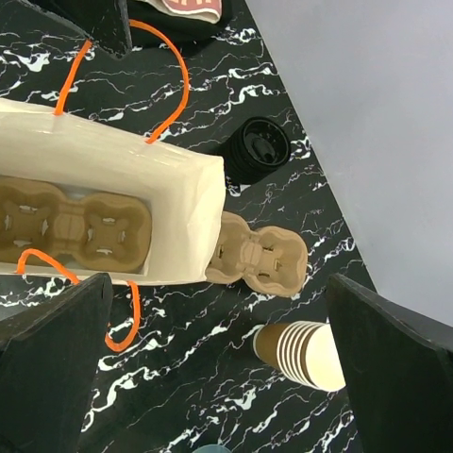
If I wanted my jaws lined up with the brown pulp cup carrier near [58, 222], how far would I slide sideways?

Left by 0.210 m

